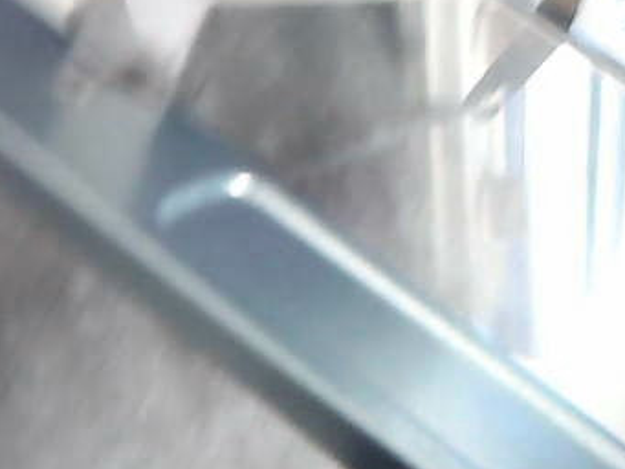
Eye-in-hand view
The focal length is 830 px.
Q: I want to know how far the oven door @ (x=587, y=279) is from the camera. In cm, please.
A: Approximately 26.6 centimetres
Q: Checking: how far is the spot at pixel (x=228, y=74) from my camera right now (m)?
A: Approximately 0.270 metres
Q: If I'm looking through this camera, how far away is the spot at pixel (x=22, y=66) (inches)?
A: Approximately 4.7 inches
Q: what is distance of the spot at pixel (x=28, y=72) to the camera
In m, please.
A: Approximately 0.119 metres
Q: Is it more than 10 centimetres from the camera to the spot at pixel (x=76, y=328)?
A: Yes
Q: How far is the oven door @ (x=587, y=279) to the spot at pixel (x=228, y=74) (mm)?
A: Approximately 133 millimetres
